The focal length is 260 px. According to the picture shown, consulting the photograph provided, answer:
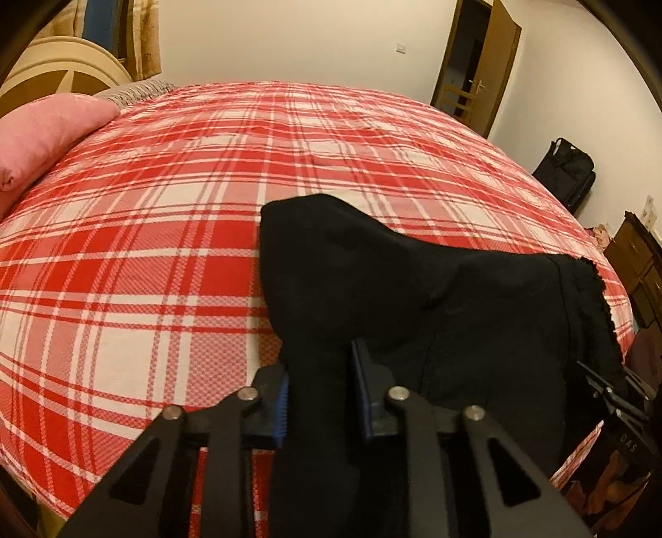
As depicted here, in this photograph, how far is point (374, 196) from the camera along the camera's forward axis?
0.865ft

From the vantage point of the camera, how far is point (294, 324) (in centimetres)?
12.0

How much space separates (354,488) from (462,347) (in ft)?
0.320

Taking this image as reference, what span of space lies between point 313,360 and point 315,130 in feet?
1.446

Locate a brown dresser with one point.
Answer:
(636,264)

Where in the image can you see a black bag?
(567, 174)

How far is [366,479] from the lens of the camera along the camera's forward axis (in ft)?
0.245

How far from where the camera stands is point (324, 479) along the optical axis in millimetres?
75

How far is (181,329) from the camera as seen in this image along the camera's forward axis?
0.132 metres

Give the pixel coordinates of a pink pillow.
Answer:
(37, 132)

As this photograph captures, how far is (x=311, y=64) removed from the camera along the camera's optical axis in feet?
4.727

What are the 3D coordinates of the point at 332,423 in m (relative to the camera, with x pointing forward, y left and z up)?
(0.091, -0.003, -0.057)

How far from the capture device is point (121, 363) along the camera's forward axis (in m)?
0.111

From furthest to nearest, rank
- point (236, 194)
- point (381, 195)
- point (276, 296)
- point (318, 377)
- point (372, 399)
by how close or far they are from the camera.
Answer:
point (381, 195)
point (236, 194)
point (276, 296)
point (318, 377)
point (372, 399)

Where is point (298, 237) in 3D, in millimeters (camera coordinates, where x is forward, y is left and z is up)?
(153, 15, 27)

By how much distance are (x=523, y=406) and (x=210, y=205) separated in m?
0.283

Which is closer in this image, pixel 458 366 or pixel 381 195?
pixel 458 366

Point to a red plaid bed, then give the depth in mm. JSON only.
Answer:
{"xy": [166, 248], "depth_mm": 167}

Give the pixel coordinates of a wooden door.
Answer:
(480,66)

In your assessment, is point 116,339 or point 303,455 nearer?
point 303,455

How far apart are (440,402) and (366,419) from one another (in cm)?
6.8

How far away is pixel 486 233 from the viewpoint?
0.248 m
